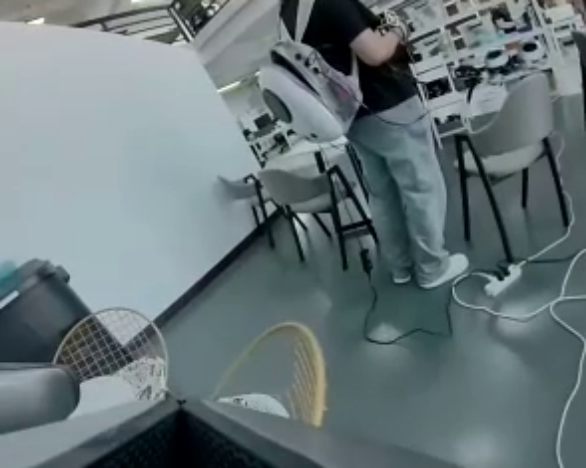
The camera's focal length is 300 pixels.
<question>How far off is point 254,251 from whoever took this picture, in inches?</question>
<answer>109.8 in</answer>
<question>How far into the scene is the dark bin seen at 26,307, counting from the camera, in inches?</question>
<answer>42.9 in</answer>
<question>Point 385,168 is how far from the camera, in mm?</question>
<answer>1400 mm</answer>
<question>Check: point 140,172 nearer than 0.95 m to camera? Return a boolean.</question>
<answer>false</answer>
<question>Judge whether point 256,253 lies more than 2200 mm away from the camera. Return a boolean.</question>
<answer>true</answer>
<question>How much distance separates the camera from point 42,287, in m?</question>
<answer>1.183 m</answer>
